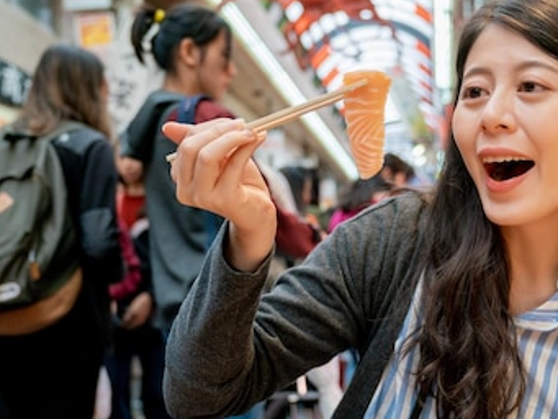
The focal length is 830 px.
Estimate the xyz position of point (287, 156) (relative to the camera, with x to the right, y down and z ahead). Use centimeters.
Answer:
(17, -101, 1612)

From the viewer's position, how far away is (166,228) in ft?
8.20

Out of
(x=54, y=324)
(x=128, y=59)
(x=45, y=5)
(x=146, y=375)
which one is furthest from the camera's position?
(x=45, y=5)

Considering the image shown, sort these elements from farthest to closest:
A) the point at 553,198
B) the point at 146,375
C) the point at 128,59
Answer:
the point at 128,59 → the point at 146,375 → the point at 553,198

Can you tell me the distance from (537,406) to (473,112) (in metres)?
0.50

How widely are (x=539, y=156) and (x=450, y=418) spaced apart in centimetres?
45

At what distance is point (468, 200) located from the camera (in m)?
1.52

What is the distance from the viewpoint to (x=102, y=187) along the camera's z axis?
2574 mm

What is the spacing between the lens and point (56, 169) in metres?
2.54

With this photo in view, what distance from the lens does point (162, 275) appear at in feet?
8.14

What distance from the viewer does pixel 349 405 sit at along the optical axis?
145cm

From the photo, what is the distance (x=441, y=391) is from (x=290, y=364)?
26cm

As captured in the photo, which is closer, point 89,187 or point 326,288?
point 326,288

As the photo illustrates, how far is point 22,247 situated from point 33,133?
0.39m

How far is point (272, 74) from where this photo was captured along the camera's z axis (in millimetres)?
13917

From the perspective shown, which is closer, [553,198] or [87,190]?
[553,198]

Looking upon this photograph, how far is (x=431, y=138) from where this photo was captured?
1625 cm

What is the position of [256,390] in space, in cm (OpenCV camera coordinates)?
(-4, 29, 134)

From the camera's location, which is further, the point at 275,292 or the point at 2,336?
the point at 2,336

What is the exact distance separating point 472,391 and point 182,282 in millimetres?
1253

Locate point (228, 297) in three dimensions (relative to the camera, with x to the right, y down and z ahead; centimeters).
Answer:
(-7, 12, 118)

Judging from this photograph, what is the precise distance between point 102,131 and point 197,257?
2.09 ft

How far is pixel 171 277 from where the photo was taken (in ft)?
8.05
